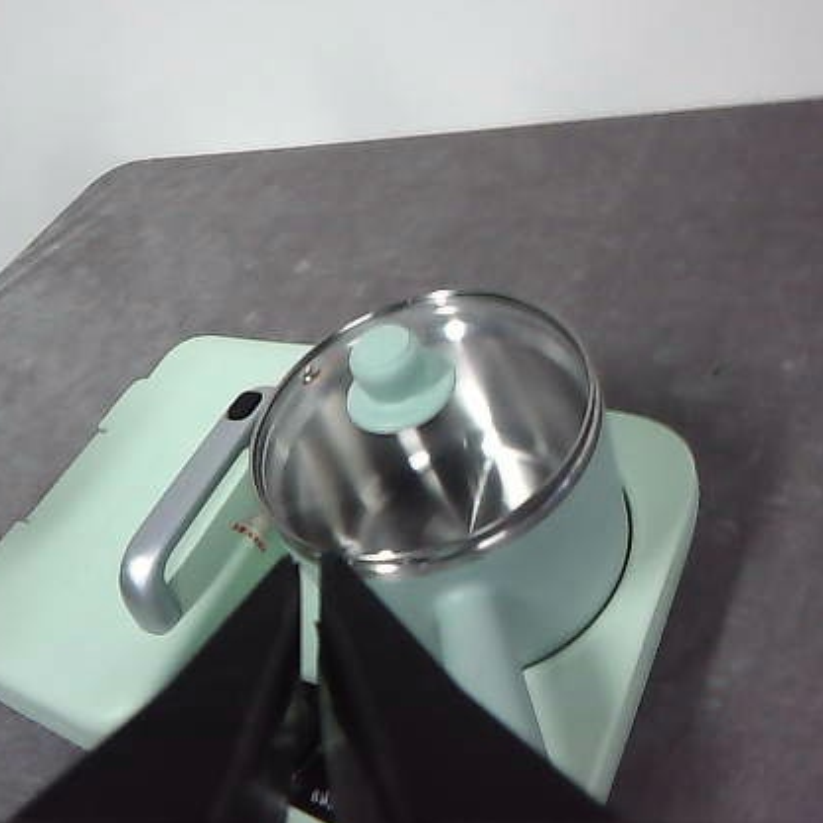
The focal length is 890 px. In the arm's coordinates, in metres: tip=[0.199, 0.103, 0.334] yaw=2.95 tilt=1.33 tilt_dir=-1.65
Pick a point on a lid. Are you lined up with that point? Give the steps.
Lid: at (458, 433)
Where the gripper would land, going straight down: below the picture
Gap right in the picture ≈ -0.004 m
Gap up in the picture ≈ 0.227 m
Picture right, in the arm's axes = (cos(yaw), sin(yaw)) = (cos(2.95), sin(2.95)) = (-0.982, 0.190)
Picture up, in the arm's axes = (-sin(yaw), cos(yaw)) = (-0.190, -0.982)
Move = gap right × picture right + gap up × picture up = -0.004 × (-0.982, 0.190) + 0.227 × (-0.190, -0.982) = (-0.039, -0.224) m
Goal = tip + move = (0.199, 0.103) + (-0.039, -0.224) = (0.160, -0.121) m
Distance to move = √((-0.039)² + (-0.224)²) = 0.227 m
Lined up (within 0.02 m)? 0.227 ≥ 0.02, so no
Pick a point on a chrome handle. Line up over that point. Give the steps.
Chrome handle: at (152, 602)
Where the gripper would land, going straight down: below the picture
Gap right in the picture ≈ -0.167 m
Gap up in the picture ≈ 0.196 m
Picture right, in the arm's axes = (cos(yaw), sin(yaw)) = (cos(2.95), sin(2.95)) = (-0.982, 0.190)
Picture up, in the arm's axes = (-sin(yaw), cos(yaw)) = (-0.190, -0.982)
Move = gap right × picture right + gap up × picture up = -0.167 × (-0.982, 0.190) + 0.196 × (-0.190, -0.982) = (0.127, -0.224) m
Goal = tip + move = (0.199, 0.103) + (0.127, -0.224) = (0.326, -0.121) m
Distance to move = √(0.127² + (-0.224)²) = 0.257 m
Lined up already (within 0.02 m)? 0.257 ≥ 0.02, so no
